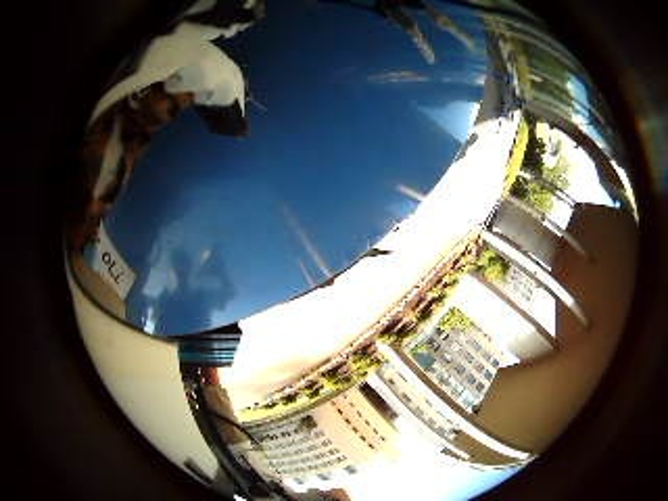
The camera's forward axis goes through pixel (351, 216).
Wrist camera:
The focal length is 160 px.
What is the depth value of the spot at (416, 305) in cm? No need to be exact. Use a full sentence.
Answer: The spot at (416, 305) has a depth from the camera of 463 centimeters.
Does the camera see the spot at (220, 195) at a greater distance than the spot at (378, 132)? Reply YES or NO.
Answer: NO.
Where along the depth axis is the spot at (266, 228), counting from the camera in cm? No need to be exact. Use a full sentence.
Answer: Seen from the camera, the spot at (266, 228) lies at a depth of 12 centimeters.
